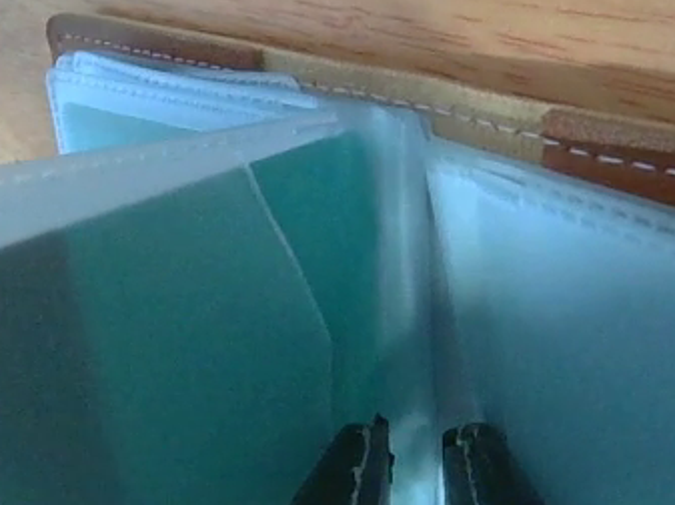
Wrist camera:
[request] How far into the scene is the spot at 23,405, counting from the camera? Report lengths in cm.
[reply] 6.8 centimeters
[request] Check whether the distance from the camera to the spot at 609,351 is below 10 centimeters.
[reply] yep
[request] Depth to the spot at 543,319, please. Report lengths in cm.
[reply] 7.4 centimeters
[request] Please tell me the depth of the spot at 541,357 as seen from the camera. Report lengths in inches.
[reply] 3.0 inches
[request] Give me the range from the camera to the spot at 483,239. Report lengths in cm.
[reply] 7.6 centimeters
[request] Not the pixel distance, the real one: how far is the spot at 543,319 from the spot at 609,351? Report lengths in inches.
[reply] 0.3 inches
